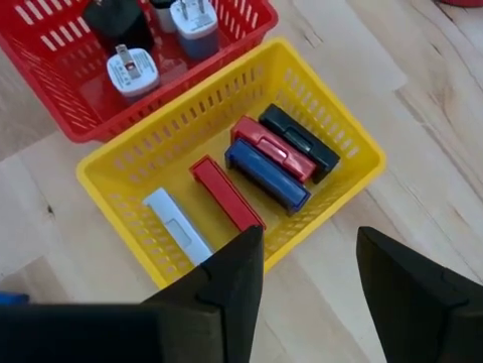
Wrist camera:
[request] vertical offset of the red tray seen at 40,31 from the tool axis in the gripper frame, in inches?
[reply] 3.0 inches up.
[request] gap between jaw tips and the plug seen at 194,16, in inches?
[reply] About 7.9 inches.
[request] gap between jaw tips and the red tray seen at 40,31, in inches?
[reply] About 9.9 inches.
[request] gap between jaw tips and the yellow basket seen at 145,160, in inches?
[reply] About 6.0 inches.
